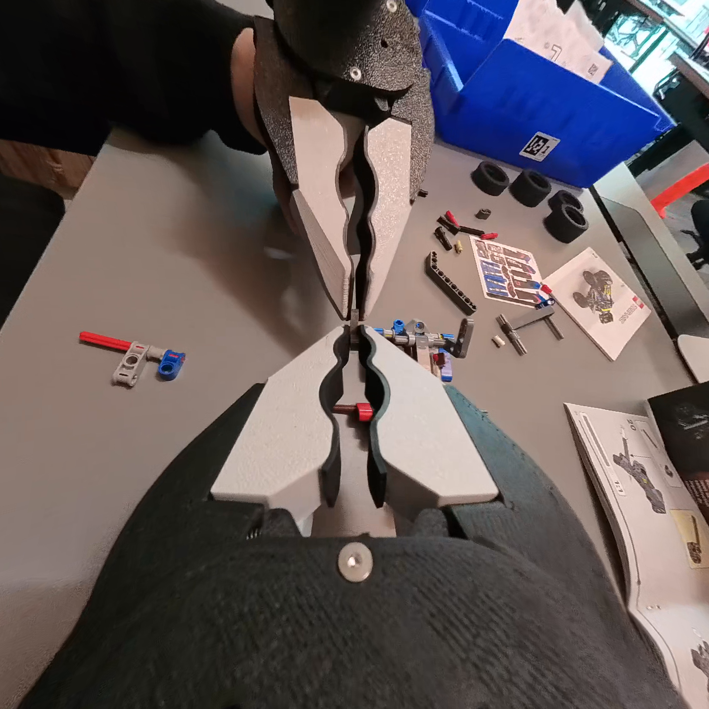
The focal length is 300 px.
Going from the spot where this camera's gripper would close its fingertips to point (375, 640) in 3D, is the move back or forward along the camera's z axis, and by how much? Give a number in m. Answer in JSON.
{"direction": "back", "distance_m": 0.111}

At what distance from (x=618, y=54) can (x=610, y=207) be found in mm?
6160

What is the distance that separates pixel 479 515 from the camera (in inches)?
2.37

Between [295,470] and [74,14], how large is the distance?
288mm

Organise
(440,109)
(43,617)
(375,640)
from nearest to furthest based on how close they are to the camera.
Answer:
(375,640)
(43,617)
(440,109)

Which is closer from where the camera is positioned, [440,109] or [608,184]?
[440,109]

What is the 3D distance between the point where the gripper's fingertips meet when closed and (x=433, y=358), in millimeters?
62

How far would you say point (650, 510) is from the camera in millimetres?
218

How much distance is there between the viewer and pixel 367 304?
0.154 metres

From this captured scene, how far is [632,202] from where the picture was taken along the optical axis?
0.507 m

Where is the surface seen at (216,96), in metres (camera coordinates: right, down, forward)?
(-0.090, -0.168, 0.193)

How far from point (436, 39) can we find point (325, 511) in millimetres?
536

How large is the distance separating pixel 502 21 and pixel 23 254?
2.060 feet

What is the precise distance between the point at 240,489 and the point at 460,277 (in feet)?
0.861

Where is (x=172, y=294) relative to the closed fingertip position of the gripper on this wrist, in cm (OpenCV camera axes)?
(-10.9, -2.1, 2.6)

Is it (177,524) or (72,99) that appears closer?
(177,524)

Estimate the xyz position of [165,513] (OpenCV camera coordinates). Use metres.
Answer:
(-0.038, 0.032, 0.060)

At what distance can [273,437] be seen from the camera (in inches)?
3.01

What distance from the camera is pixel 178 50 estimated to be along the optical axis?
0.182 m

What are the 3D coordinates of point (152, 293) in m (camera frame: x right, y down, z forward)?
(-0.119, -0.036, 0.175)

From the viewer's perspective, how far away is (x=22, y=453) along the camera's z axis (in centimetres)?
12.7

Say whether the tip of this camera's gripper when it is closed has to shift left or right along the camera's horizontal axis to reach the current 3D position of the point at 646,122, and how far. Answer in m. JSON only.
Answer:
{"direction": "right", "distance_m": 0.357}

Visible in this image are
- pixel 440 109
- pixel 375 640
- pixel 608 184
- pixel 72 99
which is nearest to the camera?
pixel 375 640

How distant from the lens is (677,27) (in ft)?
10.390

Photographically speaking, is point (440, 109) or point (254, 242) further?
point (440, 109)

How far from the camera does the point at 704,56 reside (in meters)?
2.795

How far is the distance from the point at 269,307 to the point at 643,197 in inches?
28.16
